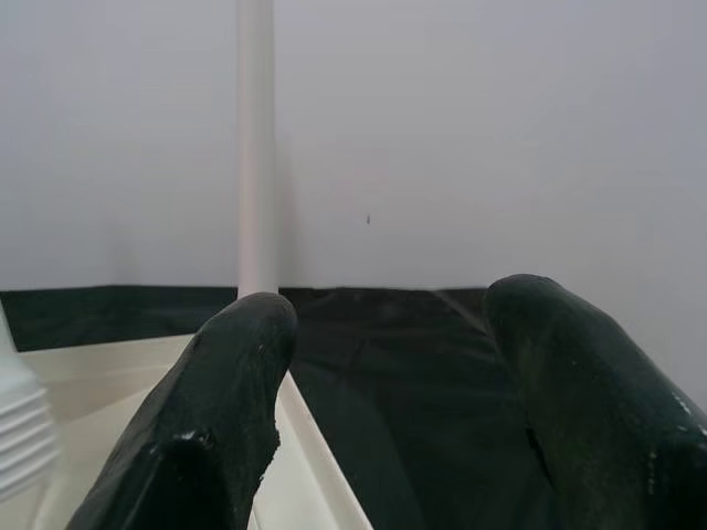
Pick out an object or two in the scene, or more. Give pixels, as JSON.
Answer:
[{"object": "white wall", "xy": [496, 134]}]

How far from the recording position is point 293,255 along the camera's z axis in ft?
2.002

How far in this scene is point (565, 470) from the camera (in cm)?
7.1

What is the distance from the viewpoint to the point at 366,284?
647mm

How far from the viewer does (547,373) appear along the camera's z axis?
7.6cm

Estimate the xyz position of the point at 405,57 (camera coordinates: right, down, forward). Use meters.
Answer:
(0.066, -0.253, 0.558)

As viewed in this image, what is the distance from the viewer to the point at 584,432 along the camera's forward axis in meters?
0.066

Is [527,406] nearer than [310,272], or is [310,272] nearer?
[527,406]

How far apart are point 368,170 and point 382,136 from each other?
0.158 ft

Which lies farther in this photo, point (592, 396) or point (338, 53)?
point (338, 53)

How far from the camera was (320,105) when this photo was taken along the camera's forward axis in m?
0.554

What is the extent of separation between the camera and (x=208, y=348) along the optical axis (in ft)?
0.233

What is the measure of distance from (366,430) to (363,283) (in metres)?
0.278

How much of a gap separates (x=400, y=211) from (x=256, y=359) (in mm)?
572

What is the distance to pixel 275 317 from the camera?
0.085 m

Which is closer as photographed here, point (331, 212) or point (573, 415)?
point (573, 415)

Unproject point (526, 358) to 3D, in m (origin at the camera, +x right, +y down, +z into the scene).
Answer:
(0.033, 0.019, 0.084)

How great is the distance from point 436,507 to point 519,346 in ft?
0.948
